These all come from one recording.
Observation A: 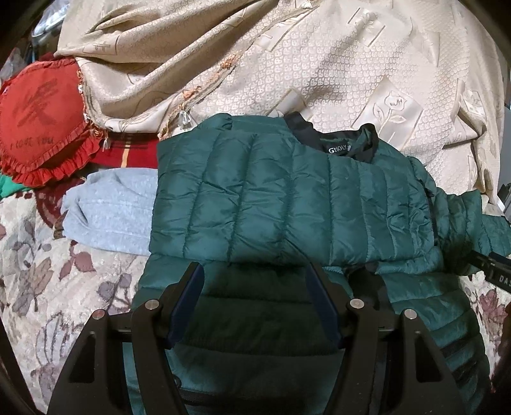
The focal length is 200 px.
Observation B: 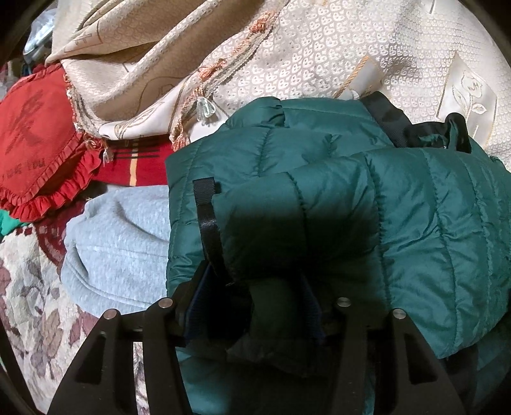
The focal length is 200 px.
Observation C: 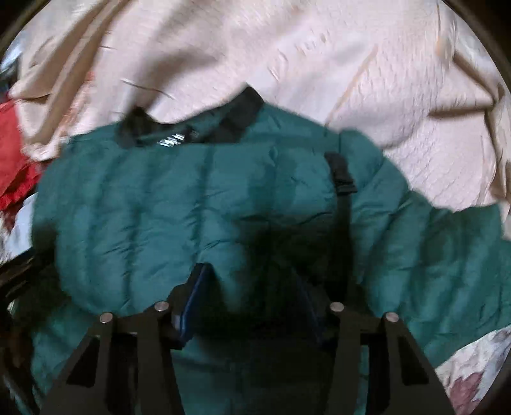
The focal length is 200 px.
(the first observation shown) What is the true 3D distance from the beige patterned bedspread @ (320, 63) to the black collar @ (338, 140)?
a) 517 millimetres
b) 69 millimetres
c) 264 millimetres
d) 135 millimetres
d
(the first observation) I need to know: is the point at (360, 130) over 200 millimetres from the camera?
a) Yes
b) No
a
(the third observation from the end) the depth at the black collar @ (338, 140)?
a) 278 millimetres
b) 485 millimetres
a
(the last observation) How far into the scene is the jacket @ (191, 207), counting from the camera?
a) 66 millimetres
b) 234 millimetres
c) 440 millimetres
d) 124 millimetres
d
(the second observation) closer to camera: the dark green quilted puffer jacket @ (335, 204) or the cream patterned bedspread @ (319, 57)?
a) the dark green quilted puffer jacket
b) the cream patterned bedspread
a
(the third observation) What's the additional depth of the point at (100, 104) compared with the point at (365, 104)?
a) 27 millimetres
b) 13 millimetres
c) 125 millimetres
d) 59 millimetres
a
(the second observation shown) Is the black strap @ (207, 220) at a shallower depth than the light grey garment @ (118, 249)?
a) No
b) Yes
b
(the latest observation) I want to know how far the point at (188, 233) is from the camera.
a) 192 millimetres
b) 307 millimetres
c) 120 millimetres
c
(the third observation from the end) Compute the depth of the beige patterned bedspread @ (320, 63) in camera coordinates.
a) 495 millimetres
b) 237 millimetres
b
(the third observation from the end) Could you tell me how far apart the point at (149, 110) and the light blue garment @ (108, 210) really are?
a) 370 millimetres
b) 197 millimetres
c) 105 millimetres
b
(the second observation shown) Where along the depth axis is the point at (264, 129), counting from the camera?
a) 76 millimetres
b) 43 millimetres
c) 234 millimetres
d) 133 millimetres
d
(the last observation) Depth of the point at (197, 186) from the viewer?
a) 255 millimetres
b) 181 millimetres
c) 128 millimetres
c
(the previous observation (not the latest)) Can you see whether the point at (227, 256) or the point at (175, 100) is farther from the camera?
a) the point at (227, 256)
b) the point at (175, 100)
b
